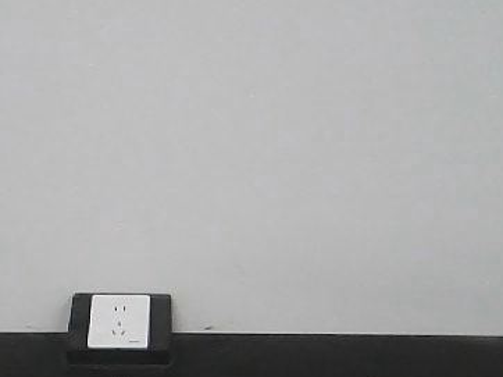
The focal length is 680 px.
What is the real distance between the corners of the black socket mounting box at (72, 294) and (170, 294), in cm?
14.5
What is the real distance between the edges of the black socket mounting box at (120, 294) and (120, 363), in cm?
10.5
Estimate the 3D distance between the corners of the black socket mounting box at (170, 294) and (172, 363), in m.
0.108
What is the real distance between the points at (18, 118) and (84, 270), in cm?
23.3
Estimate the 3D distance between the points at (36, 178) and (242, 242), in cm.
30.4
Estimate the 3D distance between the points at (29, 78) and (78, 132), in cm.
9.2
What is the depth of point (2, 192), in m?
0.957
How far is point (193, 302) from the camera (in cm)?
103.4
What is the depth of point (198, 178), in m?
0.950
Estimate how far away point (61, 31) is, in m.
0.872
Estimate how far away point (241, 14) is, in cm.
86.3
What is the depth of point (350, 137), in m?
0.924
